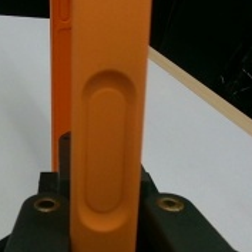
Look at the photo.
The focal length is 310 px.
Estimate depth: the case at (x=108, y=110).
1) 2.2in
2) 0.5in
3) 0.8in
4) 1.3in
1) 2.2in

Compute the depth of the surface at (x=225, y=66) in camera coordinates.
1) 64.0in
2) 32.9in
1) 64.0in

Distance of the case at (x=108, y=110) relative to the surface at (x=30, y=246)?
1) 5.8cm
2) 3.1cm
2) 3.1cm

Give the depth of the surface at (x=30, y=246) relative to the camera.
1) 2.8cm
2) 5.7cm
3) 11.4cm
2) 5.7cm

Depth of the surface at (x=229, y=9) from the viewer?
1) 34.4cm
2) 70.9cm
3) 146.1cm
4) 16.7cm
3) 146.1cm

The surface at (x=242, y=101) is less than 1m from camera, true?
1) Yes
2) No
2) No

